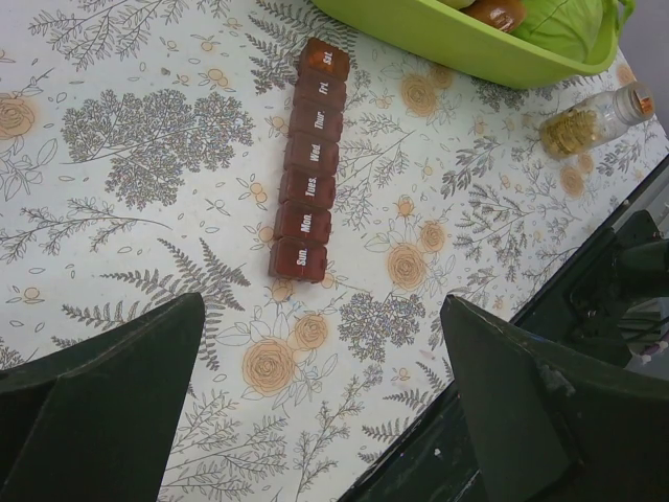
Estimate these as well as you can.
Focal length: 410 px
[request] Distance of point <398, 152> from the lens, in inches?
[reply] It's about 14.9 inches away.
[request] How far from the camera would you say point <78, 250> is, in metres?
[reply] Its depth is about 0.263 metres.
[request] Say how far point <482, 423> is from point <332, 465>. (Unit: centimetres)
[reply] Just about 22.8 centimetres.
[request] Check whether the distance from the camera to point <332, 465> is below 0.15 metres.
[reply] No
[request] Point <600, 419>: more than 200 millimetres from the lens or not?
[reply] No
